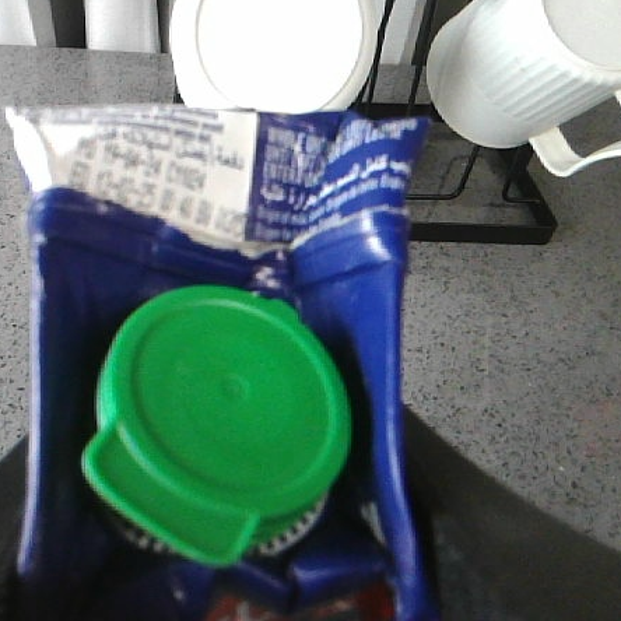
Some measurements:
In which direction, rightward or leftward from the camera, would a sideways sweep of the cup bring it into contact with the green cap near column 220, row 439?
1) leftward 2) rightward
Answer:
1) leftward
Which half of the photo should I crop off to remove the cup, right or left?
1) left 2) right
Answer:
2) right
If a loop walks image rows from top to bottom, which of the cup or the green cap near column 220, row 439 does it hit first?
1) the cup 2) the green cap
Answer:
1) the cup
